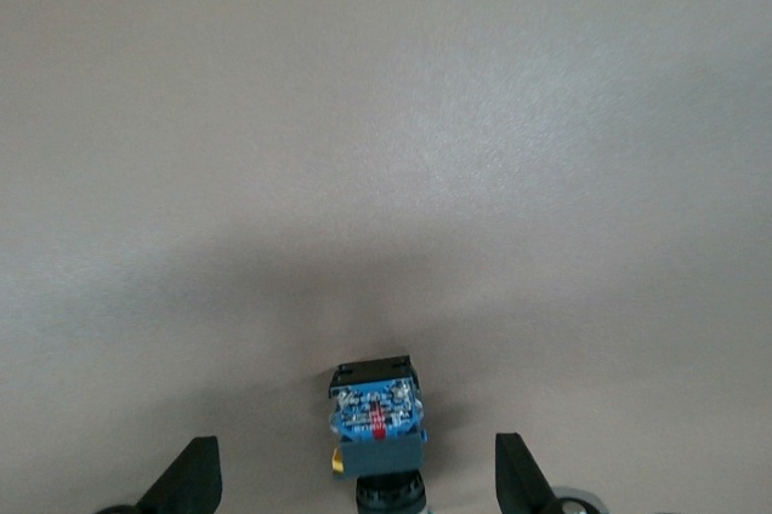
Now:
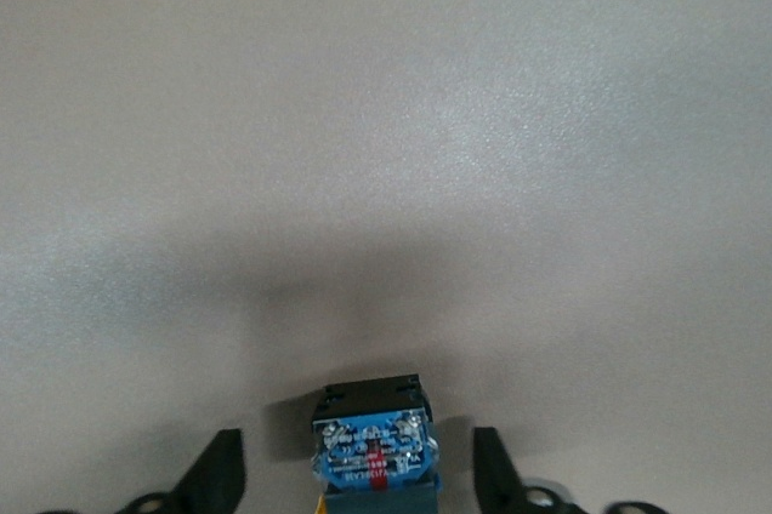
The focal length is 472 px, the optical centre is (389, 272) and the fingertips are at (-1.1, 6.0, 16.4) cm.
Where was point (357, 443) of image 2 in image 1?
[363, 403]
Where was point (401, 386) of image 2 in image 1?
[395, 363]
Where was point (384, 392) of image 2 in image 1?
[383, 367]
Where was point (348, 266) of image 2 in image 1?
[357, 273]
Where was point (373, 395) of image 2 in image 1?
[374, 370]
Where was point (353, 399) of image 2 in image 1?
[360, 373]
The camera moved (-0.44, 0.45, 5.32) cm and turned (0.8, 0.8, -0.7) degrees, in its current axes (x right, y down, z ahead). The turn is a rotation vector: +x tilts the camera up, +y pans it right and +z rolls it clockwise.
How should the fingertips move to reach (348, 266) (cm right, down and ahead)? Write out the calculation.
Same point in image 1: (357, 273)
Lens distortion: small, but the parallax is too slight for a reliable depth
Depth by eye: about 15.2 cm
Right of the camera = (x - centre x) * depth / focal length = (348 - 389) * 15.2 / 472 = -1.3 cm
Down from the camera = (y - centre y) * depth / focal length = (266 - 272) * 15.2 / 472 = -0.2 cm
Offset = (right, down, depth) - fingertips = (-1.3, -0.2, 15.2) - (-1.1, 6.0, 16.4) = (-0.2, -6.2, -1.2) cm
Between the fingers? no
